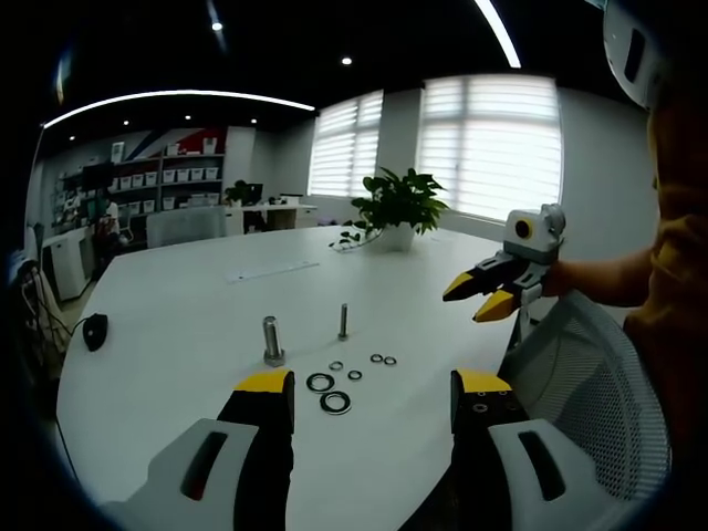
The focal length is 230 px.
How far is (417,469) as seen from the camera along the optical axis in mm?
158

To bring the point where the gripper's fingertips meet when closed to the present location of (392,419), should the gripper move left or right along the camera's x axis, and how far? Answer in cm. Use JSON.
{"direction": "right", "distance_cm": 2.6}

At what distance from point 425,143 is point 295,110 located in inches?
131.17

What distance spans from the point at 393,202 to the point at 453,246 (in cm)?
52.6

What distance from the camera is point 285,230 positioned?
4.069 feet

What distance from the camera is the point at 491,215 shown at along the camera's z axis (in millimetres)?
2140

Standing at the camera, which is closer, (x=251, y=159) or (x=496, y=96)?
(x=496, y=96)

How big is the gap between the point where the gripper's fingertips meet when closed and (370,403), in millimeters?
159

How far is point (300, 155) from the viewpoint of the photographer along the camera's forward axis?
4.354 m

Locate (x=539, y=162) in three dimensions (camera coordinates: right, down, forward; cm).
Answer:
(171.5, -108.8, 164.7)

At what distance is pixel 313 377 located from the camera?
0.272 m

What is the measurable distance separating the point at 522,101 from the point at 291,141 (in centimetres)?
455.7

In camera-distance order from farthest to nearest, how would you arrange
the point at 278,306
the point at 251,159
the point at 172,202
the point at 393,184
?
the point at 251,159 → the point at 172,202 → the point at 393,184 → the point at 278,306

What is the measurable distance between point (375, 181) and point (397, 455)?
0.997 m

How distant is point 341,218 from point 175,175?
3509mm

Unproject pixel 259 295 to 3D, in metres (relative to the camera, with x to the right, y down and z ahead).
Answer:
(-0.233, 0.052, 0.474)

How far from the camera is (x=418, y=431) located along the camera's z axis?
20.5 centimetres

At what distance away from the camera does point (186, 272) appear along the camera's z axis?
1.748 ft

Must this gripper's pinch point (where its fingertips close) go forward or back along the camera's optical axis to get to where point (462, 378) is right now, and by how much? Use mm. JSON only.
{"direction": "back", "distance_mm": 21}

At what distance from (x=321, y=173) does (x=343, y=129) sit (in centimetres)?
90.2

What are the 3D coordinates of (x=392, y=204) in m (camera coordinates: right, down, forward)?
(0.113, -0.291, 0.968)

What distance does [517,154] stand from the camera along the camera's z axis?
70.52 inches

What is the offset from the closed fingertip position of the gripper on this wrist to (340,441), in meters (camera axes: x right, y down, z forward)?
(-0.029, 0.110, 0.071)

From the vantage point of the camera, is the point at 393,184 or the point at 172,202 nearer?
the point at 393,184

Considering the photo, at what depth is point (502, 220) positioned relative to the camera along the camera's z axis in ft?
6.736

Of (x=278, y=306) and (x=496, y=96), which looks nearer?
(x=278, y=306)

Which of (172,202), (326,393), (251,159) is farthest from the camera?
(251,159)
